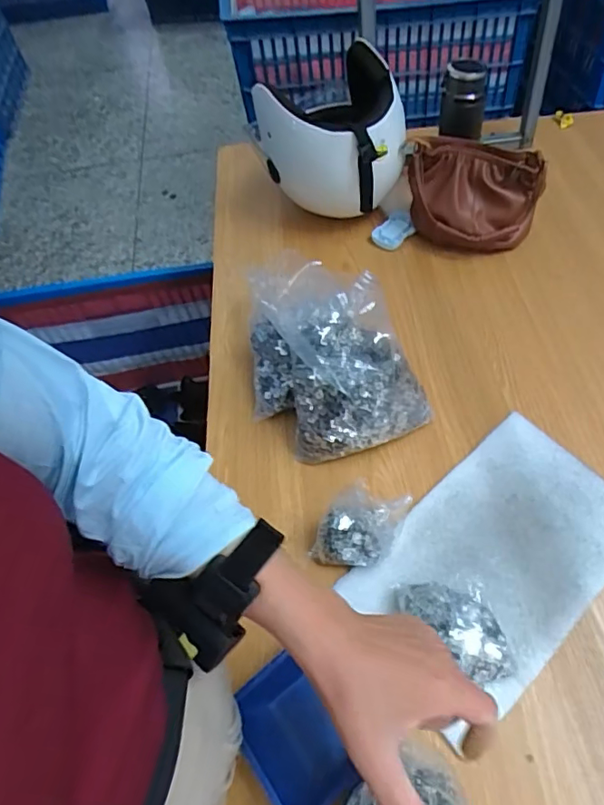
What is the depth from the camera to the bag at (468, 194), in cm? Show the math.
Opposite edges: (408, 179), (546, 179)
Physical size parallel to the image plane ≈ 23.1 cm
Size in the image = 546 − 408 = 138 px
Focal length ≈ 520 px
Depth = focal length × physical size ÷ size in the image = 520 × 23.1 ÷ 138 = 87.0 cm
